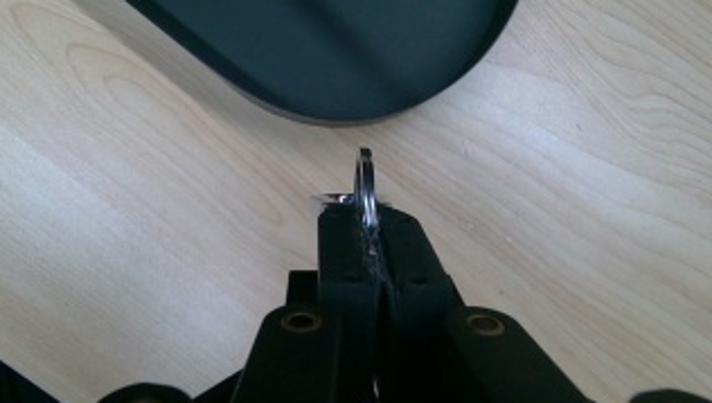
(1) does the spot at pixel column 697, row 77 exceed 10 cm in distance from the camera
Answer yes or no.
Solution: Yes
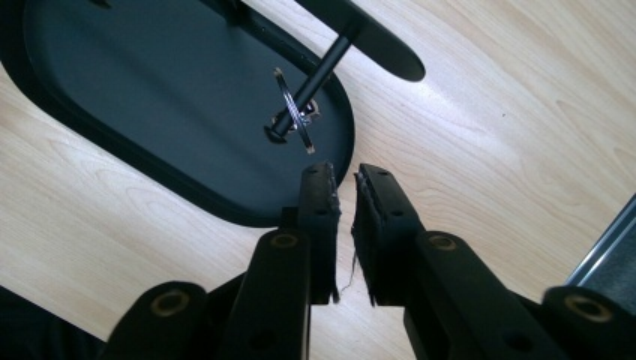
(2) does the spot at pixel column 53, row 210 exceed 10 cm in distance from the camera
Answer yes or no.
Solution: Yes
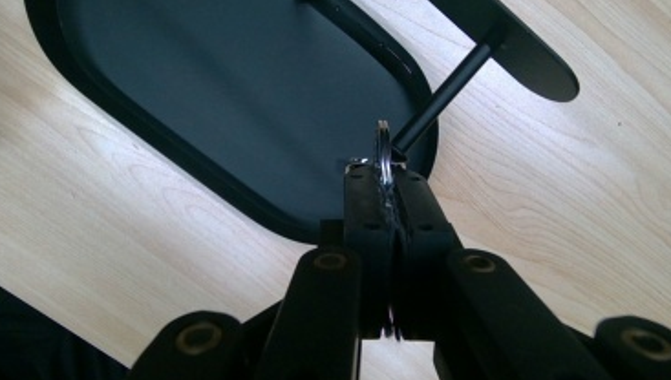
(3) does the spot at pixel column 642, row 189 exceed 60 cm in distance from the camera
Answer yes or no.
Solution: No
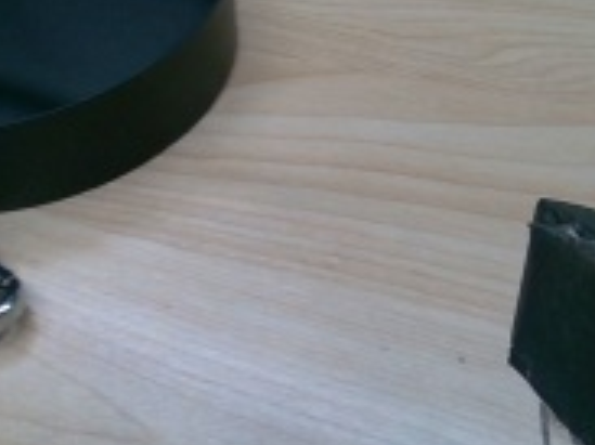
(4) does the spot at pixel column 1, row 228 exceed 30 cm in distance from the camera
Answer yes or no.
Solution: No
